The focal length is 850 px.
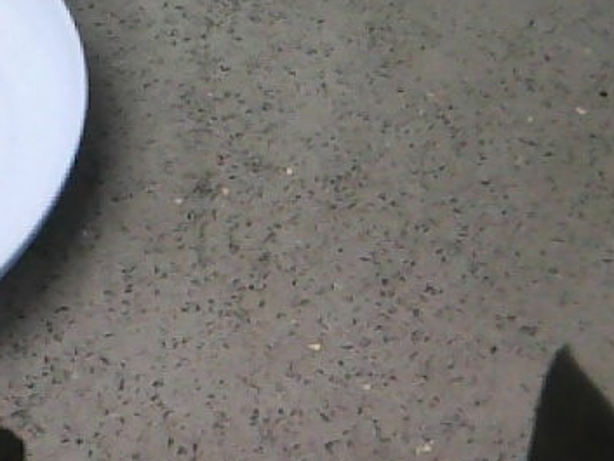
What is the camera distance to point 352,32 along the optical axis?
357mm

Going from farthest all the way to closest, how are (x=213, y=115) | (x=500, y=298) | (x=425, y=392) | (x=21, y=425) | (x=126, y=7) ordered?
(x=126, y=7)
(x=213, y=115)
(x=500, y=298)
(x=425, y=392)
(x=21, y=425)

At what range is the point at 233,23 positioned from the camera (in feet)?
1.159

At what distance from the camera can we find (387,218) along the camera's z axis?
0.307m

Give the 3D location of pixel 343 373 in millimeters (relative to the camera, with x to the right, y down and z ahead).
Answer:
(11, 45, 272)

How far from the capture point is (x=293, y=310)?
0.926 ft

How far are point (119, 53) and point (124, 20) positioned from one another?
1.8cm

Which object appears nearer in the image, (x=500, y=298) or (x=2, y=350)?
(x=2, y=350)

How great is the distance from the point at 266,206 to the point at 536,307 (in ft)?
0.321

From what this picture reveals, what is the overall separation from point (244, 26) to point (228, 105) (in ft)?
0.142

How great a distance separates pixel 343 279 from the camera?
29.1cm

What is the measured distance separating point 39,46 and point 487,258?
0.178 m

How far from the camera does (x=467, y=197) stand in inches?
12.44

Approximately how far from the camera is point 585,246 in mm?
310

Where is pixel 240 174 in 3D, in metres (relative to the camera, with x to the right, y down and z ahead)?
(-0.024, -0.020, 0.311)

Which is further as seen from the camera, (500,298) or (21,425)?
(500,298)

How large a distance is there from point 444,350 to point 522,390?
0.087 feet

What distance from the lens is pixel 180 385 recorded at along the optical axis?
26.4 cm

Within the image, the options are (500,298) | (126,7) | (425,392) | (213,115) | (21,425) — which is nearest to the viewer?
(21,425)

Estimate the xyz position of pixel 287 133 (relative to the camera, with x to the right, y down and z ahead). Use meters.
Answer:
(-0.007, -0.037, 0.324)

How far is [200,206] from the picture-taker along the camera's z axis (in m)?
0.302

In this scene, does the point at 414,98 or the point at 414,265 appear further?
the point at 414,98

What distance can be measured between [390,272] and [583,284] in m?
0.066
